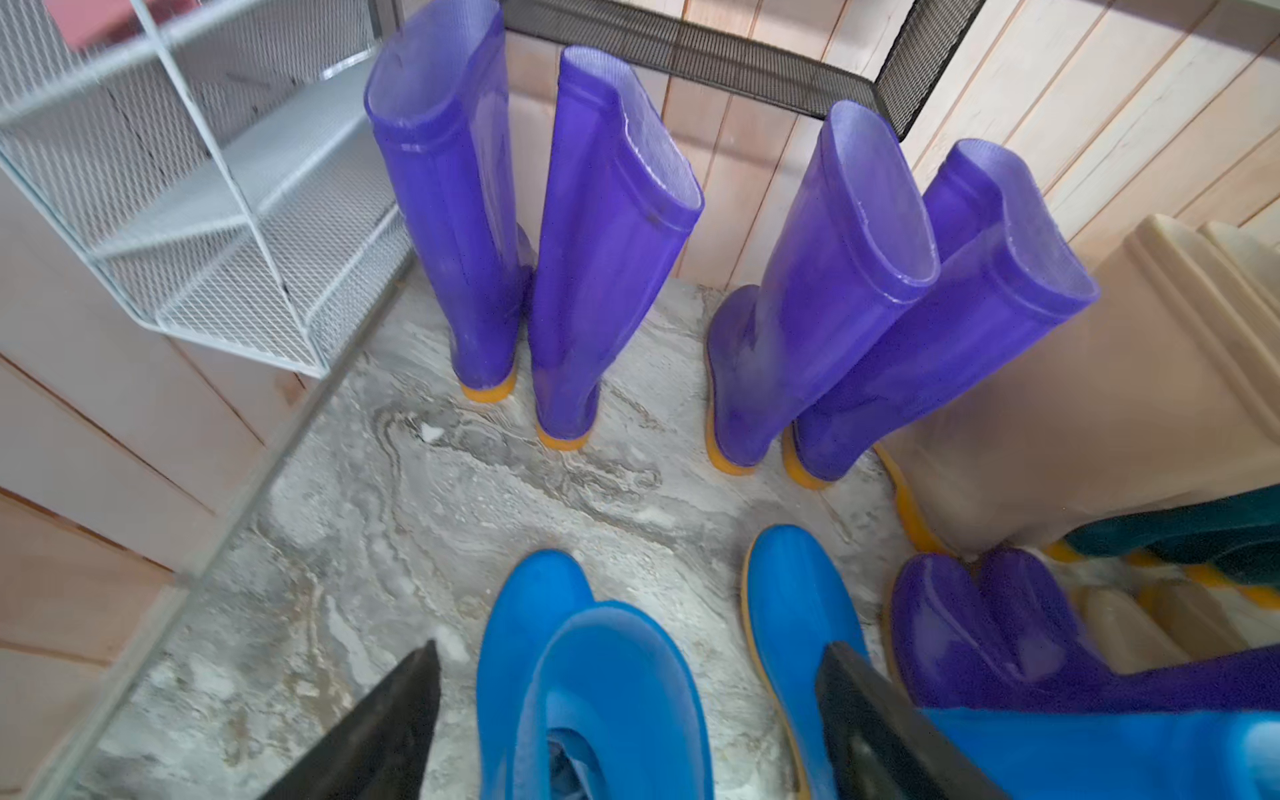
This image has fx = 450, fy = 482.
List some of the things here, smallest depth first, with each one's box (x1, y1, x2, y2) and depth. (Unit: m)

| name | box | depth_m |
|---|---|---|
| purple rubber boot | [365, 0, 529, 402] | 0.231 |
| purple rubber boot | [706, 101, 939, 475] | 0.239 |
| purple rubber boot | [785, 139, 1099, 488] | 0.241 |
| purple rubber boot | [529, 47, 704, 450] | 0.246 |
| blue rubber boot | [741, 525, 867, 800] | 0.340 |
| purple rubber boot | [885, 551, 1280, 713] | 0.364 |
| beige rubber boot | [1078, 587, 1192, 675] | 0.380 |

